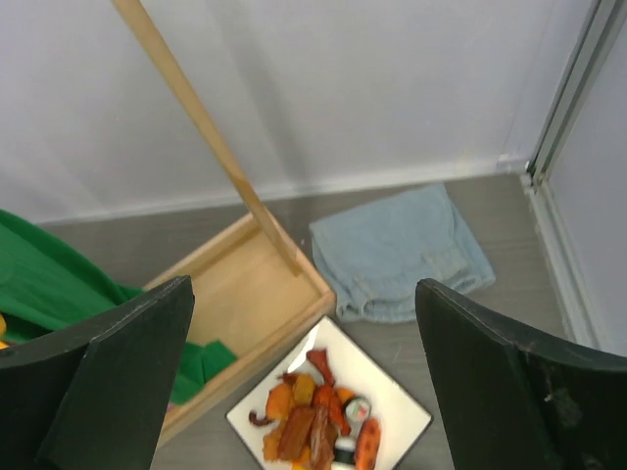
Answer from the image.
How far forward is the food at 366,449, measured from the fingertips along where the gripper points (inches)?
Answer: 0.9 in.
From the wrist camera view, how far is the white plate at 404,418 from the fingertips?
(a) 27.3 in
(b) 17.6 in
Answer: (b) 17.6 in
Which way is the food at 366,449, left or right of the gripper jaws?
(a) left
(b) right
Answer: (b) right
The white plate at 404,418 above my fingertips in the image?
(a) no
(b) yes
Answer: (a) no
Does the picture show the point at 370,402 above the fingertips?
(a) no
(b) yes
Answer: (a) no
